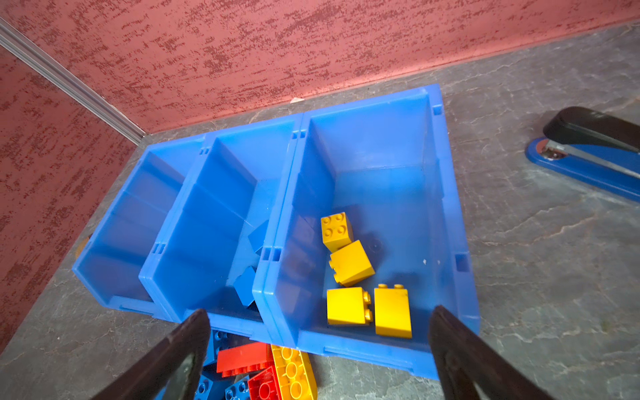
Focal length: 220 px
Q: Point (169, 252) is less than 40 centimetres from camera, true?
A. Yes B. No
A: A.
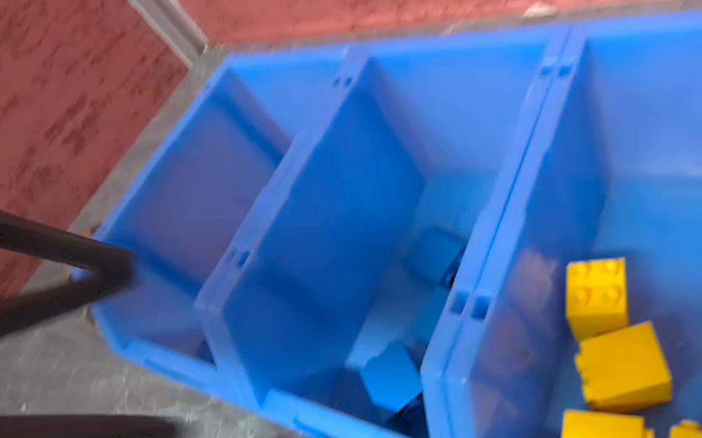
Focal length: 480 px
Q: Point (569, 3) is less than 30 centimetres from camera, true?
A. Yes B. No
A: B.
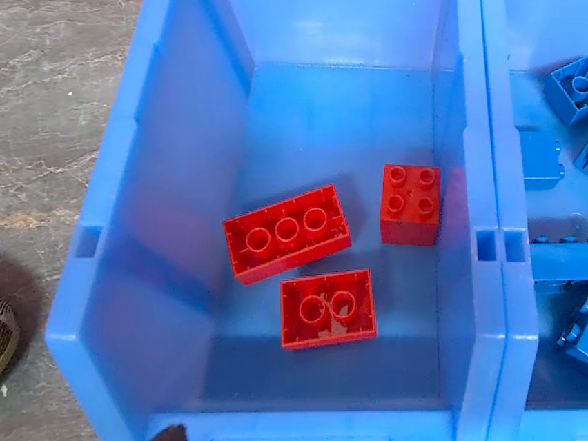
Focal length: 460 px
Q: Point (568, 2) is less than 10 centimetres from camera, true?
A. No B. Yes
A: A.
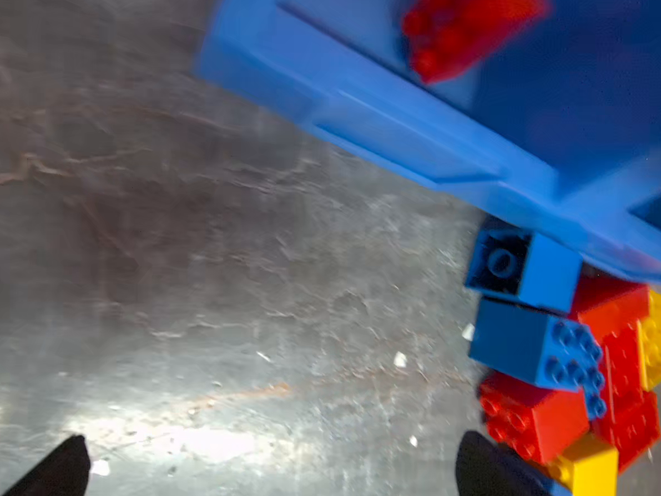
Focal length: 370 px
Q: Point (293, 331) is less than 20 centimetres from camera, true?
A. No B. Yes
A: B.
